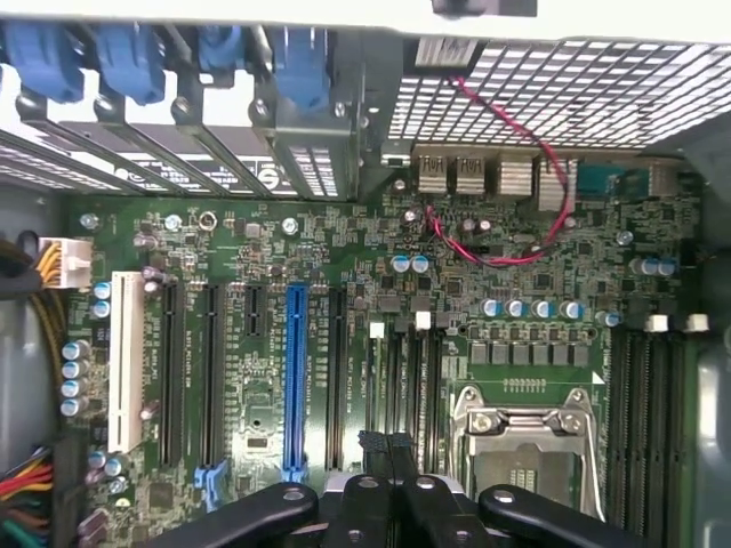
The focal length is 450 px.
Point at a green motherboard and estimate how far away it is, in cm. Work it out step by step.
Pixel: (450, 381)
Endpoints: (144, 360), (691, 348)
Size in the image = √((691 - 144)² + (360 - 348)²) = 547 px
True size ≈ 28.2 cm
Depth = focal length × true size / size in the image = 450 × 28.2 / 547 = 23.2 cm
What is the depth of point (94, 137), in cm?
13.4
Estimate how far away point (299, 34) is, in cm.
10.0
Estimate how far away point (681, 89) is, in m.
0.133
